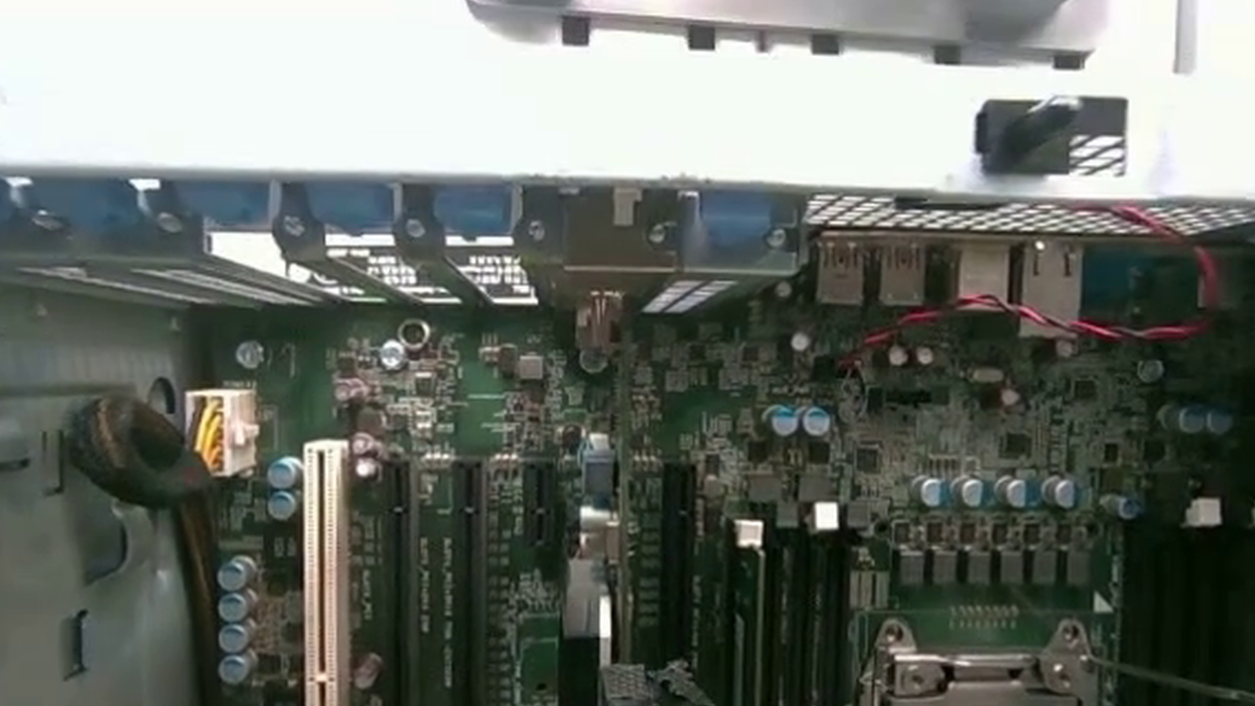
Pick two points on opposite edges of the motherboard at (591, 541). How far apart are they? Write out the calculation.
Physical span ≈ 27.3 cm
Endpoints: (222, 534), (1123, 553)
Span in the image = sqrt((1123 - 222)^2 + (553 - 534)^2) = 901 px
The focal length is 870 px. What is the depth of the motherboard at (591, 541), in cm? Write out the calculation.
Depth = focal length * physical span / span in the image = 870 * 27.3 / 901 = 26.4 cm
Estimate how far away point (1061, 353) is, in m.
0.26
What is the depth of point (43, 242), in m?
0.14
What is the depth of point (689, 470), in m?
0.26
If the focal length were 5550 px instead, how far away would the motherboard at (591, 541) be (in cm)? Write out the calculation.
Depth = focal length * physical span / span in the image = 5550 * 27.3 / 901 = 168.2 cm
